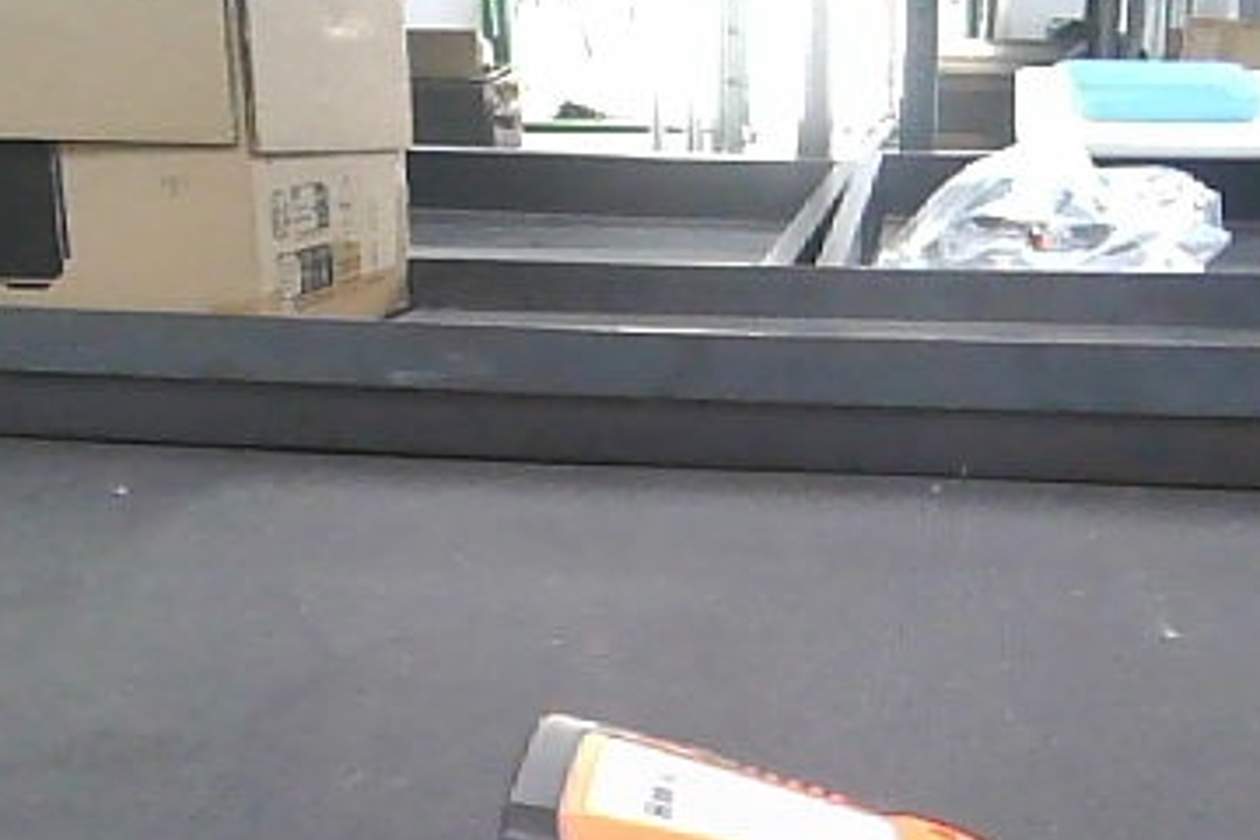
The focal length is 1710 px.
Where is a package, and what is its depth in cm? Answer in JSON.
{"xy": [1023, 208], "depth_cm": 158.7}
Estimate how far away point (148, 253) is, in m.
0.98
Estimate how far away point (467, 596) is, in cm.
81.2
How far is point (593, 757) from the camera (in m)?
0.30
